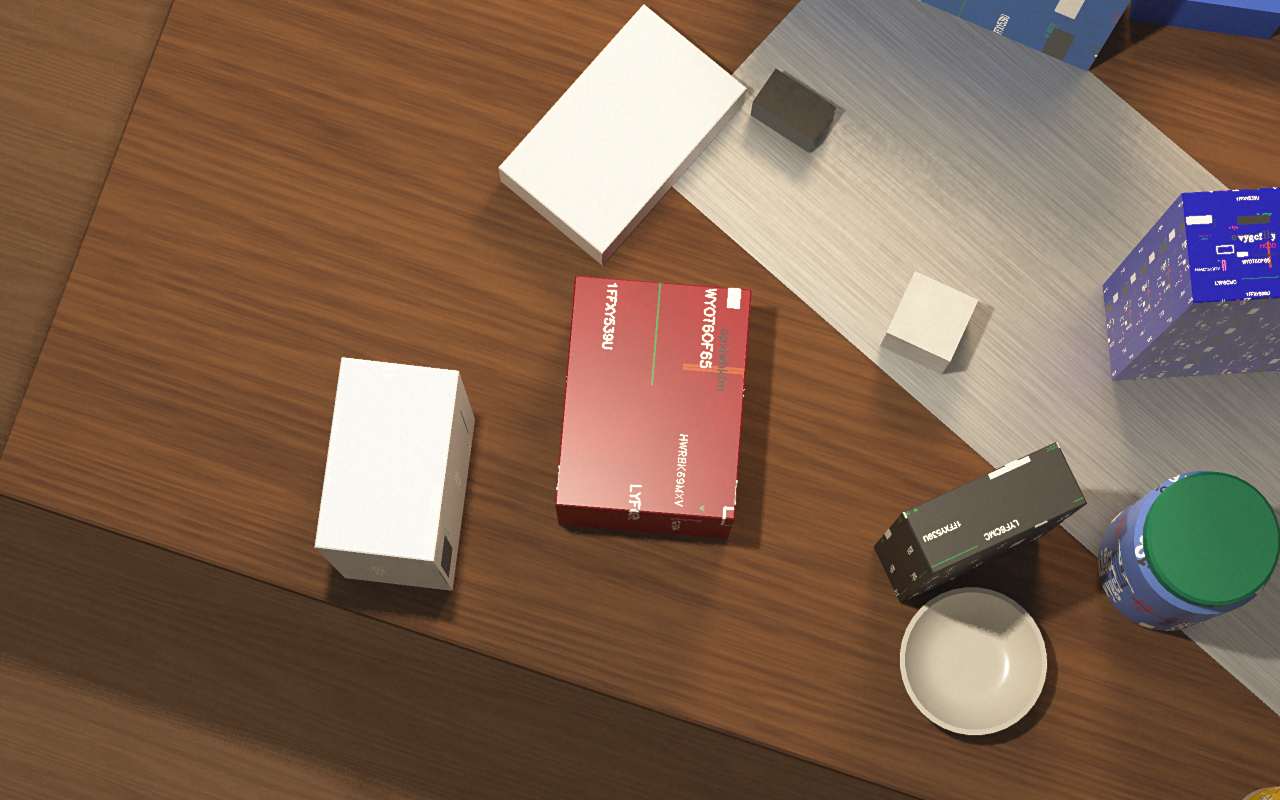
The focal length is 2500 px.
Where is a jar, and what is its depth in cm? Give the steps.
Pixel: (1189, 551)
Opposite edges: (1150, 492), (1229, 611)
Size in pixels = √((1229 − 1150)² + (611 − 492)²) = 143 px
True size ≈ 7.8 cm
Depth = focal length × true size / size in pixels = 2500 × 7.8 / 143 = 136.4 cm
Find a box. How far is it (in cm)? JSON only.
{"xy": [396, 474], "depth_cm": 133.6}
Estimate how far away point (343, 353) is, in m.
1.505
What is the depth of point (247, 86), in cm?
153.4
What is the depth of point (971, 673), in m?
1.470
